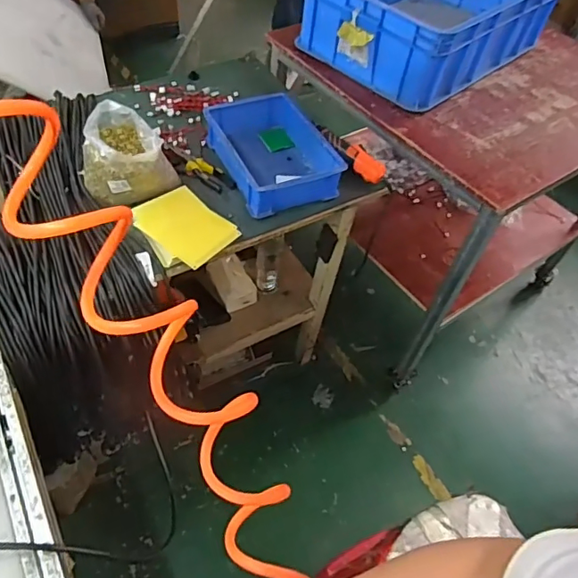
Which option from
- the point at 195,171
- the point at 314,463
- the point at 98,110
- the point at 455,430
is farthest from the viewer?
the point at 455,430

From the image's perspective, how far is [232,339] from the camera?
1385 millimetres

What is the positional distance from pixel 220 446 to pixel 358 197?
82.0 centimetres

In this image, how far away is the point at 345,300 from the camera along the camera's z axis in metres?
2.013

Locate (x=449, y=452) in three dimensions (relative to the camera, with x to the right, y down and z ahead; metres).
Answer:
(0.478, 0.488, 1.659)

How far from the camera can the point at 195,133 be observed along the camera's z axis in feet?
3.920

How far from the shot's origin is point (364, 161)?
114.0cm

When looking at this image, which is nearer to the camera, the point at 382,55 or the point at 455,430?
the point at 382,55

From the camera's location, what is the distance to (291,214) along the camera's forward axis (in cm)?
107.7

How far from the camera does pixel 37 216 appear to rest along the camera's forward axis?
3.187 ft

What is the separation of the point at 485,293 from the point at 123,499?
1112 mm

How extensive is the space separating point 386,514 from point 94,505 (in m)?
0.784

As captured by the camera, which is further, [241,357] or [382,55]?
[241,357]

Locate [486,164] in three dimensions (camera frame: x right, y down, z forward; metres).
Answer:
(0.411, -0.263, 1.115)

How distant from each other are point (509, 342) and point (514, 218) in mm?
464

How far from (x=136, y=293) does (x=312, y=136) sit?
517mm

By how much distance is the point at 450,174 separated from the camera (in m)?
1.103

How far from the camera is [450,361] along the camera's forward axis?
1784mm

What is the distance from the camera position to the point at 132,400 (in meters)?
0.979

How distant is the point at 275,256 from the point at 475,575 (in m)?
1.039

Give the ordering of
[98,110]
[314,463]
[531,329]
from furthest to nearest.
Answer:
[531,329]
[314,463]
[98,110]

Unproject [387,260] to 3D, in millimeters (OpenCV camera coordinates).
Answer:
(275, -85, 1502)

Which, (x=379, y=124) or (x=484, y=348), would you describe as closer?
(x=379, y=124)
